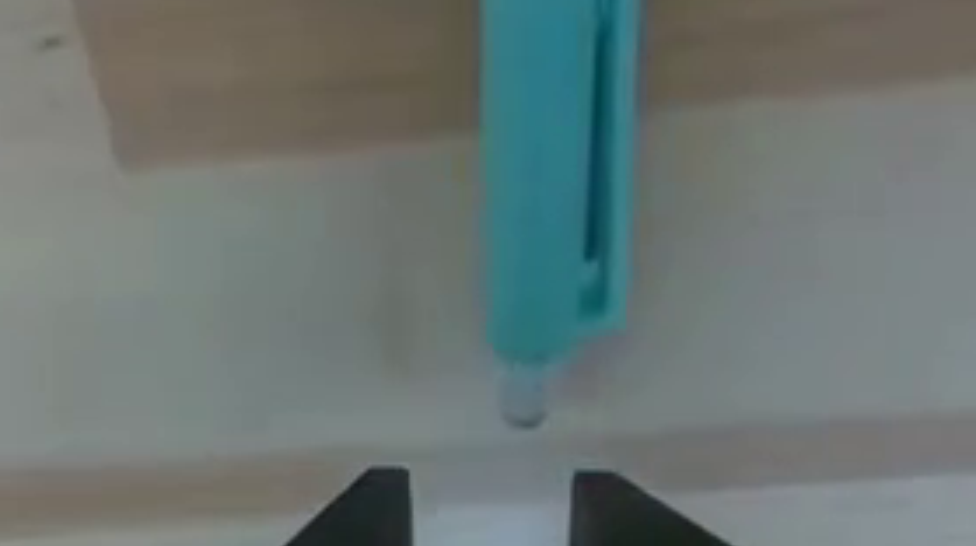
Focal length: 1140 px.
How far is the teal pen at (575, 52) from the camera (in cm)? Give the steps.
Actual size ≈ 1.3 cm
Edges: (481, 52), (638, 52)
Apparent size = 638 - 481 = 157 px
Depth = focal length × actual size / apparent size = 1140 × 1.3 / 157 = 9.4 cm
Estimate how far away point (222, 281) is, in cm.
11.2
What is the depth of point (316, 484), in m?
0.12
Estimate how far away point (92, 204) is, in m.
0.11
